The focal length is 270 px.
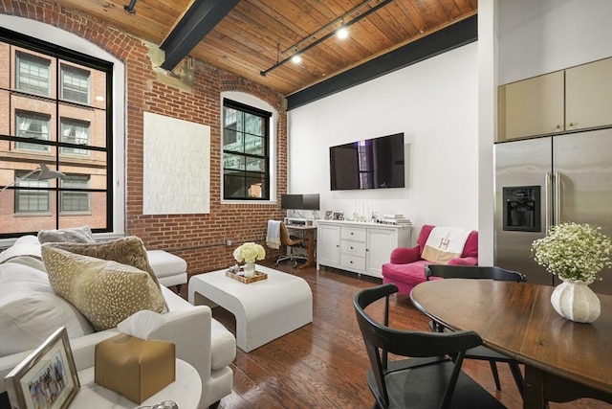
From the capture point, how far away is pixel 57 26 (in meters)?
3.29

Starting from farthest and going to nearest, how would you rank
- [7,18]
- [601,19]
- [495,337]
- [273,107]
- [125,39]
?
[273,107]
[125,39]
[7,18]
[601,19]
[495,337]

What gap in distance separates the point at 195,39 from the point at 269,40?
1070mm

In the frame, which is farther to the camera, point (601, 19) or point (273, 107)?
point (273, 107)

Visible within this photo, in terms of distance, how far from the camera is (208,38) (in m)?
3.90

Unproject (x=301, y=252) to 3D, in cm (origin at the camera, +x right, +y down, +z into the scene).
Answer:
(-9, 96, 552)

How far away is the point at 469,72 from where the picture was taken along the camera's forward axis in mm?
3486

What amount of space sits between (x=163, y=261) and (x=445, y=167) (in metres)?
3.81

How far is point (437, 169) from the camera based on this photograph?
3793 millimetres

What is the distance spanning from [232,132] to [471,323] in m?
4.94

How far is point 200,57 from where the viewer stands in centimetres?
444

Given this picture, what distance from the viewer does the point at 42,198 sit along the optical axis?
11.1 feet

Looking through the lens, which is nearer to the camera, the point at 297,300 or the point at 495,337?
the point at 495,337

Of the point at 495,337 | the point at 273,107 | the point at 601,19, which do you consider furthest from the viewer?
the point at 273,107

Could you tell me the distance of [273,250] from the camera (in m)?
5.54

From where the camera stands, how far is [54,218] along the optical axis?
3461 millimetres

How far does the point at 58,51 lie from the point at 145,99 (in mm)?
1026

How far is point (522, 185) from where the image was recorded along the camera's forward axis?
2586 mm

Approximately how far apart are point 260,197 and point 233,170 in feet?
2.57

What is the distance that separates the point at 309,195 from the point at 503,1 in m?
3.64

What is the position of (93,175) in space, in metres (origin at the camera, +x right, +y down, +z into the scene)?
(-2.89, -0.39, 3.73)

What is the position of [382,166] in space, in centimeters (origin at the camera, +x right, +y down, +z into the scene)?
(119, -59, 425)
